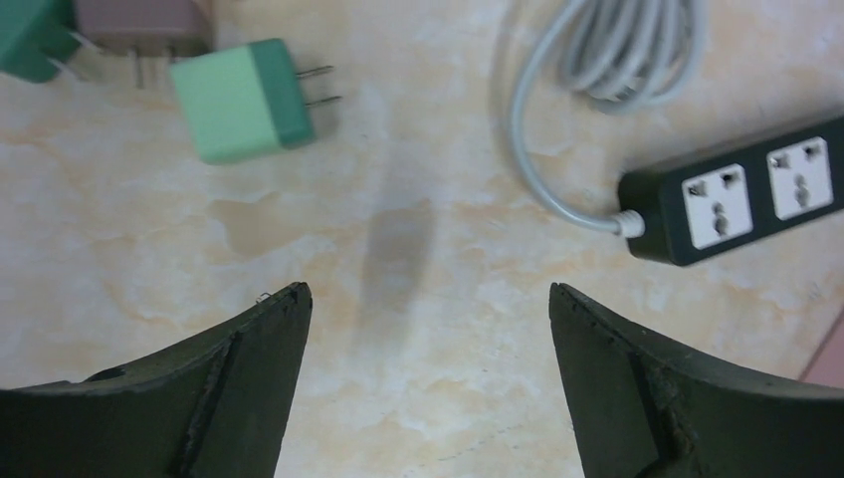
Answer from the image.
Q1. To pass between the green plug adapter at <238, 92> and the black power strip at <719, 198> without going around either, which side of the black power strip at <719, 198> should the fingers skim past, right or left?
A1. left

Q2. For the black power strip at <719, 198> to be deleted by the crop, which half of the frame should be trimmed off, right or left?
A2. right

